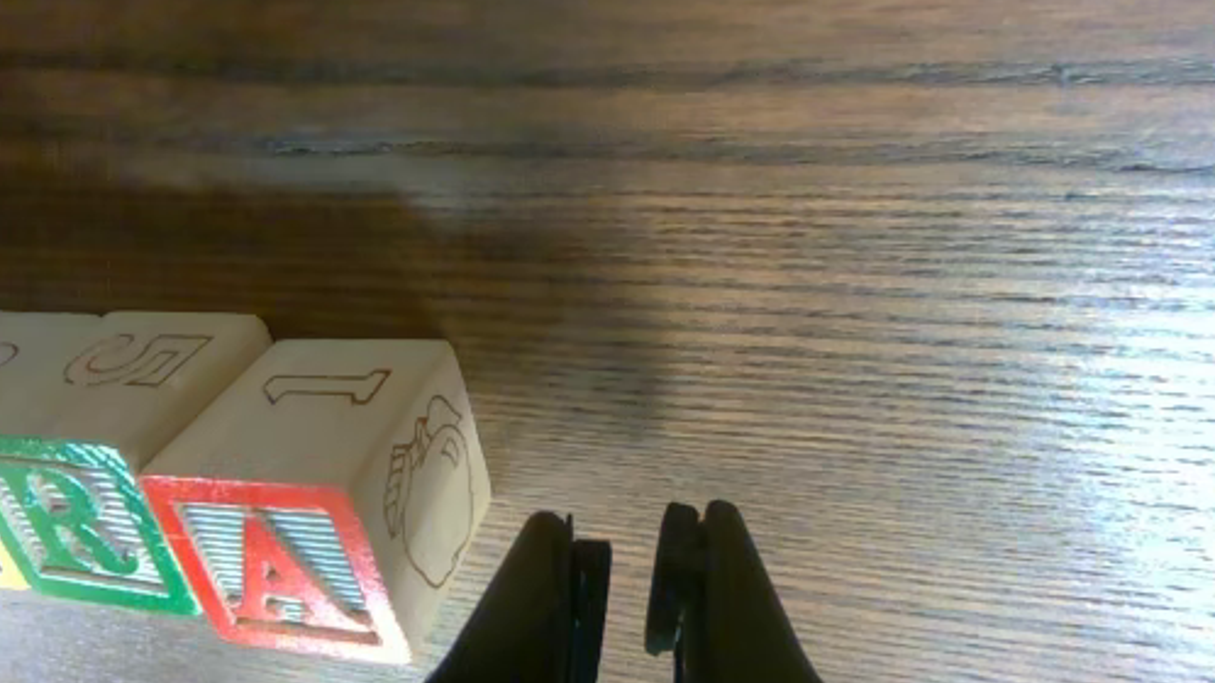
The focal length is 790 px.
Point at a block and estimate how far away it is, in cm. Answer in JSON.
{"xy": [320, 484], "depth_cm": 8.8}
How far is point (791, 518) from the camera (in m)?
0.112
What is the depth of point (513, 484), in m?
0.122
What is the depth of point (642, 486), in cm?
11.6
